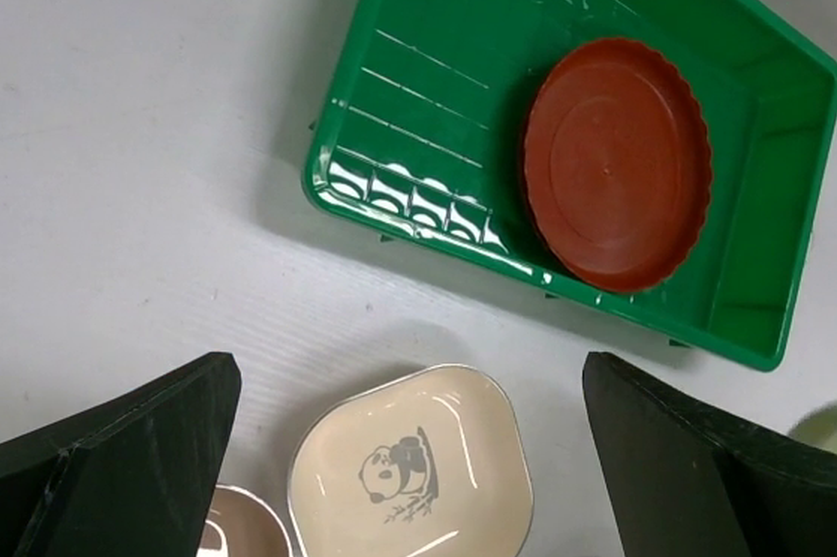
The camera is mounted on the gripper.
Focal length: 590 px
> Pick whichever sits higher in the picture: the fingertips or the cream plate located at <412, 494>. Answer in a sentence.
In the picture, the fingertips appear higher than the cream plate located at <412, 494>.
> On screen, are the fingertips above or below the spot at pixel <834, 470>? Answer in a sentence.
The fingertips appear above the spot at pixel <834, 470> in the photo.
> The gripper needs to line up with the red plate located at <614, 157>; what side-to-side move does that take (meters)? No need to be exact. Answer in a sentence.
Measured sideways from the fingers, the position of the red plate located at <614, 157> is 0.14 m to the right.
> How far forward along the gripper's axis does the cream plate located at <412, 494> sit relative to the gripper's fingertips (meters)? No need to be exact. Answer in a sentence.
Along the gripper's pointing direction, the cream plate located at <412, 494> lies ahead of the fingertips by 0.06 m.
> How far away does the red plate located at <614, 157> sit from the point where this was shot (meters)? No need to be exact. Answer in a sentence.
Seen from the camera, the red plate located at <614, 157> lies at a depth of 0.42 m.
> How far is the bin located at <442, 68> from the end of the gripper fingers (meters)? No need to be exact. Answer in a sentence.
The gap between the jaw tips and the bin is about 0.27 m.
